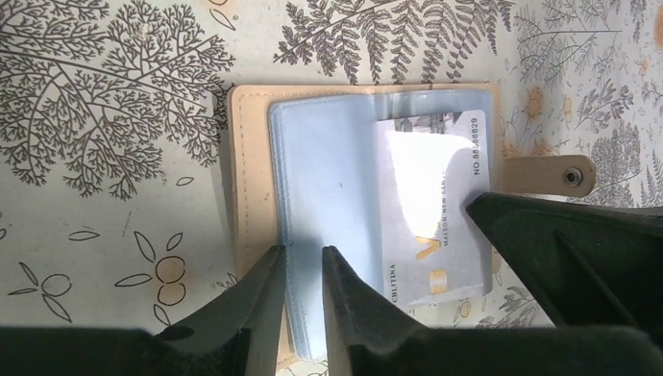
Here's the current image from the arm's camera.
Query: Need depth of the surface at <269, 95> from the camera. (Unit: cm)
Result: 14.3 cm
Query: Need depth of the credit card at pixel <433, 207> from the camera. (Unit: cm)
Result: 18.7 cm
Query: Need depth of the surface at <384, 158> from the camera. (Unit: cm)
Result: 16.7 cm
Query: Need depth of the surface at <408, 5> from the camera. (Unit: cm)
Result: 18.6 cm
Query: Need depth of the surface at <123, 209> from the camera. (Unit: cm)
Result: 11.8 cm
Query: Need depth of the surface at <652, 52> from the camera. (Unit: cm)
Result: 38.1 cm
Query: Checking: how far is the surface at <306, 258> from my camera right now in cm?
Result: 15.4 cm
